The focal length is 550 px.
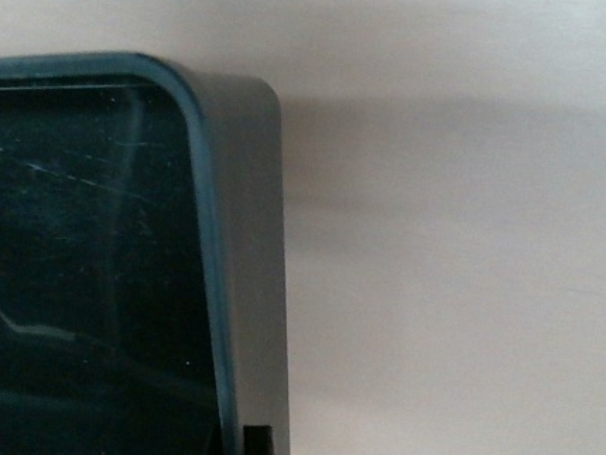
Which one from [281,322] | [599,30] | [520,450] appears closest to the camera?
[281,322]

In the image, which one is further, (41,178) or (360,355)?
(360,355)

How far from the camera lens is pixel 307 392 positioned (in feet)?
1.177

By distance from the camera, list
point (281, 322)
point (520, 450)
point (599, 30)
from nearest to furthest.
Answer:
1. point (281, 322)
2. point (599, 30)
3. point (520, 450)

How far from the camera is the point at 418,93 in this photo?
276 mm

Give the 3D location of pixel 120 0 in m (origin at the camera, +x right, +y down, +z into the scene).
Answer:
(-0.098, -0.121, 0.293)

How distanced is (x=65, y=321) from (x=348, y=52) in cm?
19.4

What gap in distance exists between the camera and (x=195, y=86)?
0.118 m

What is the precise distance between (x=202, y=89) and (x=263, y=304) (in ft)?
0.233

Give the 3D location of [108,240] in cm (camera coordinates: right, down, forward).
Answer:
(-8.8, 0.6, 24.3)

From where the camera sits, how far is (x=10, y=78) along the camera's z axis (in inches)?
7.12

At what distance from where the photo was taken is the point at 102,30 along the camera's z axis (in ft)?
0.989

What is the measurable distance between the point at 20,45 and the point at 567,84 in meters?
0.295

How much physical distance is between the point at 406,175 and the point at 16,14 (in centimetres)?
23.8

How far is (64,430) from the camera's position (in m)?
0.272

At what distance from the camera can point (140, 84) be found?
176 mm

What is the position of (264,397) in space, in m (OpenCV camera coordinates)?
(-0.012, 0.052, 0.163)

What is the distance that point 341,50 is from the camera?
0.277m

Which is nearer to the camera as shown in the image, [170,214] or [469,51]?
[170,214]

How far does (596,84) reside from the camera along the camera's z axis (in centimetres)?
25.7

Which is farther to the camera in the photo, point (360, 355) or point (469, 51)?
point (360, 355)

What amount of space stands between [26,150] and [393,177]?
17.8 cm

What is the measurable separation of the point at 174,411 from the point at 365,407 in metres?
0.143
